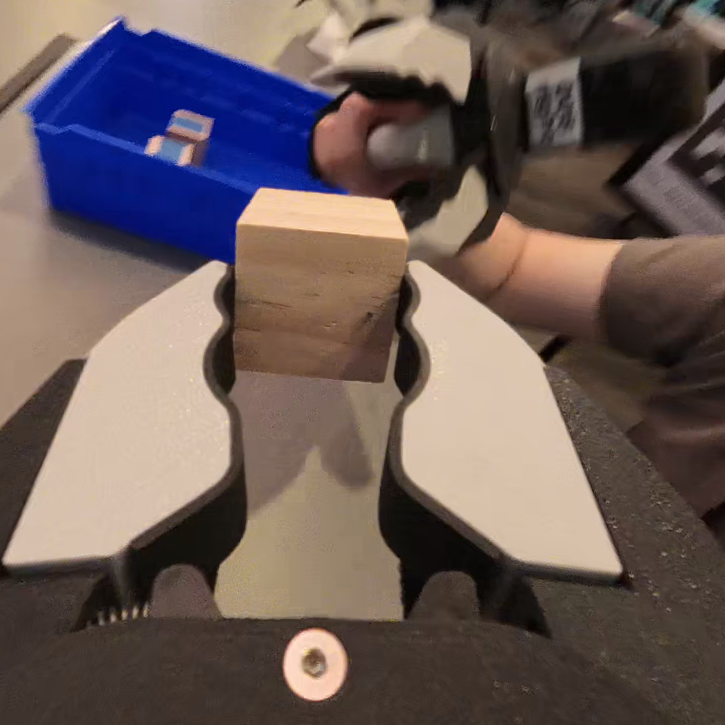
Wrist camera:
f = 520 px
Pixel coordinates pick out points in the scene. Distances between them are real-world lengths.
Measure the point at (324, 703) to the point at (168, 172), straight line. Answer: 419 mm
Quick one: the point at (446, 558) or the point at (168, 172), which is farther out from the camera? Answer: the point at (168, 172)
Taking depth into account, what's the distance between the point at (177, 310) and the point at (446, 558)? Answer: 67 mm
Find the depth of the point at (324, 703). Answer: 51 mm
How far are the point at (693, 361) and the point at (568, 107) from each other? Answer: 268 mm
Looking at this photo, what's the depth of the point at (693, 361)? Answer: 439 mm
